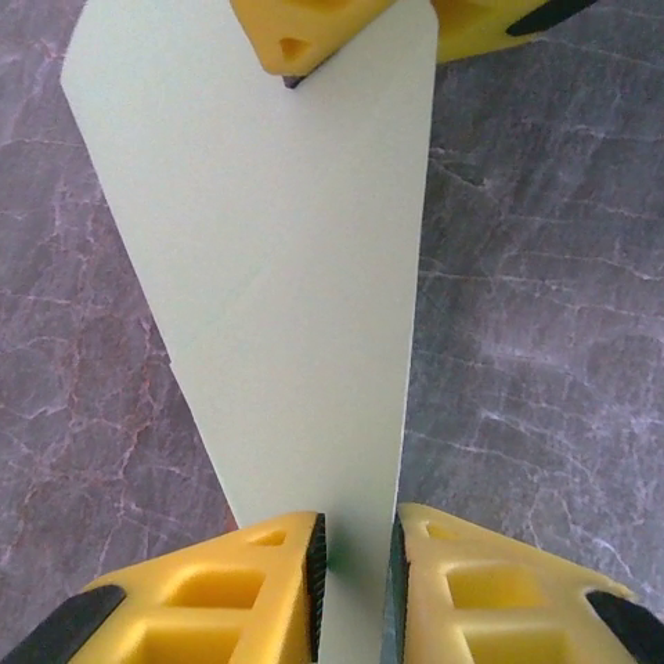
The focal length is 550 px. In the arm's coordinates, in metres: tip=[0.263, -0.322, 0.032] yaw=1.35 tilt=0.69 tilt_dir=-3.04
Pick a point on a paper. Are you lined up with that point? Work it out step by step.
Paper: pixel (267, 201)
Spot straight below the gripper: (357, 529)
Gap right in the image ≈ -0.019 m
Gap up in the image ≈ 0.066 m
Image right, in the arm's axes = (cos(yaw), sin(yaw)) = (cos(1.35), sin(1.35)) = (0.219, 0.976)
Image up, in the arm's axes = (-sin(yaw), cos(yaw)) = (-0.976, 0.219)
Move = gap right * image right + gap up * image up = -0.019 * (0.219, 0.976) + 0.066 * (-0.976, 0.219) = (-0.069, -0.004) m
New position = tip + move = (0.263, -0.322) + (-0.069, -0.004) = (0.194, -0.326) m
Length of the move = sqrt((-0.069)^2 + (-0.004)^2) = 0.069 m
Lined up (within 0.02 m)? 0.069 >= 0.02, so no
